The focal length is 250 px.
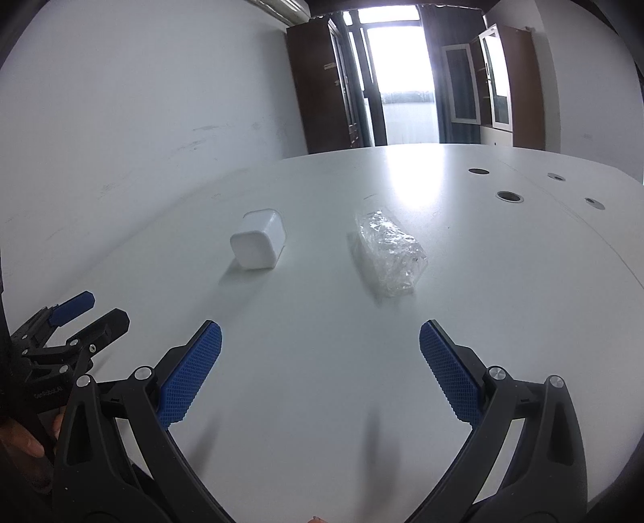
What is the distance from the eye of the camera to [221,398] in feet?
0.547

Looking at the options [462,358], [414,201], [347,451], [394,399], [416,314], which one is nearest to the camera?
[462,358]

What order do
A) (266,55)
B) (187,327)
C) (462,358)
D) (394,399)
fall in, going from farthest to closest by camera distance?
(266,55)
(187,327)
(394,399)
(462,358)

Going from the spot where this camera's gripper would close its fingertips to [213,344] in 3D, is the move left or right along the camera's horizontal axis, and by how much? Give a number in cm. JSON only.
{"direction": "left", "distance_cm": 5.1}

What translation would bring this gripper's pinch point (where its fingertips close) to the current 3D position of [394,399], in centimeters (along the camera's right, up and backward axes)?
(5.1, -6.6, -1.7)

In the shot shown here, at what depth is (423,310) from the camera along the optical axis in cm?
21.1

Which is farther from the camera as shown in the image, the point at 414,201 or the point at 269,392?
the point at 414,201

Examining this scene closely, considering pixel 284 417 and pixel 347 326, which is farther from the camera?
pixel 347 326

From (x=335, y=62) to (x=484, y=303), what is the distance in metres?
2.376

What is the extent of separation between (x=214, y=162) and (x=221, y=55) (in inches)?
27.47

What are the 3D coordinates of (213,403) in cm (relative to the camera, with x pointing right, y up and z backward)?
(-8.9, -12.4, -16.3)

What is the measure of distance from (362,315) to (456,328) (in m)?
0.088

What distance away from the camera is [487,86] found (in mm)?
1693

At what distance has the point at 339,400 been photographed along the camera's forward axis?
155mm

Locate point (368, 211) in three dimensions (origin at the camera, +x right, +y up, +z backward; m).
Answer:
(0.083, 0.072, -0.414)

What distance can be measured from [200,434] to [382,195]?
0.476 metres

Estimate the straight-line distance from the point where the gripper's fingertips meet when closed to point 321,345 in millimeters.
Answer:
85

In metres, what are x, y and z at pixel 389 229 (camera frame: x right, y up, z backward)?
(0.081, 0.028, -0.282)

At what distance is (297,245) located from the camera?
35.9 cm

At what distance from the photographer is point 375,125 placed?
9.620 feet

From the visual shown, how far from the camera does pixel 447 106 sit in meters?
2.360

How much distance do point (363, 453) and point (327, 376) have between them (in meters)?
0.069

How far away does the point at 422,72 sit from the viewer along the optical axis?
2381mm

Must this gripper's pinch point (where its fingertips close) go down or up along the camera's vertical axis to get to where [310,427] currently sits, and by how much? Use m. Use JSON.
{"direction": "down", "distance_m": 0.084}

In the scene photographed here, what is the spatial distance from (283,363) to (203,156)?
113.8 cm

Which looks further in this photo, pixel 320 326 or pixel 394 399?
pixel 320 326

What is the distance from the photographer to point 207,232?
490 millimetres
